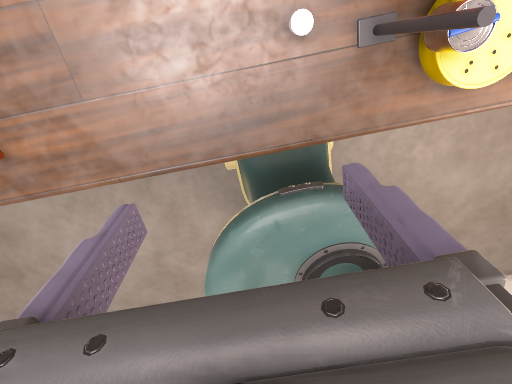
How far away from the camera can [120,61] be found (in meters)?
0.436

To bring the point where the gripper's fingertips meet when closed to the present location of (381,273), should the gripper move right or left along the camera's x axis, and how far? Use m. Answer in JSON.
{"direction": "right", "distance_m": 0.036}

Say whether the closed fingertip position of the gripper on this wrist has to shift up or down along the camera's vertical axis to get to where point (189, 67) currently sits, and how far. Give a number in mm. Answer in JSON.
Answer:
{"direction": "up", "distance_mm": 202}

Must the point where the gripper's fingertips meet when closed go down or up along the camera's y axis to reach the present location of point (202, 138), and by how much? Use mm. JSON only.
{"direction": "up", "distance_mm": 100}

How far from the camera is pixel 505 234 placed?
5.261 feet

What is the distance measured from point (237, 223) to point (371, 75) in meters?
0.333

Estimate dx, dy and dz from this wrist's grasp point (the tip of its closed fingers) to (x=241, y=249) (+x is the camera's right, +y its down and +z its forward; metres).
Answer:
(-0.011, 0.073, 0.227)

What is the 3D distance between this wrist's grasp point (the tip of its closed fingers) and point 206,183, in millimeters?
1222

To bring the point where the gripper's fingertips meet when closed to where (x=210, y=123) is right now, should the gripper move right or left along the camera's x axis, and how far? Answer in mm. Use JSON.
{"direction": "left", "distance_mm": 71}

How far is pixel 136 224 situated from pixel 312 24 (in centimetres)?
38.1

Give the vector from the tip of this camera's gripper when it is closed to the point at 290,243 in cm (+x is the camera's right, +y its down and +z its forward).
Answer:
(5.5, 6.5, 22.5)

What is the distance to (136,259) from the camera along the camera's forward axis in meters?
1.537

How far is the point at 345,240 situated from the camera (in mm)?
379

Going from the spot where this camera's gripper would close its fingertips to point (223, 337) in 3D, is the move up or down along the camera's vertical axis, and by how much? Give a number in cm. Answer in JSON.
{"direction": "down", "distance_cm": 2.4}

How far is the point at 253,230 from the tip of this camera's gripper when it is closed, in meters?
0.221

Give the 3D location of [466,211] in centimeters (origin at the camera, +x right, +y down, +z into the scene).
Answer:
(113.7, 10.5, 151.4)

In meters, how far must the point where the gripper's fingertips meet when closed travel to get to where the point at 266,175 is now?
0.733

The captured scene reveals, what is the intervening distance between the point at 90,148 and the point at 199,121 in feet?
0.658

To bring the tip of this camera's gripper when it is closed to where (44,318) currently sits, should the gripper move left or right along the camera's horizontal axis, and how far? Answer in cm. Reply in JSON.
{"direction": "left", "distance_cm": 5.7}

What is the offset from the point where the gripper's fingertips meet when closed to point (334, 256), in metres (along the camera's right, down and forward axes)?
(0.114, 0.082, 0.224)
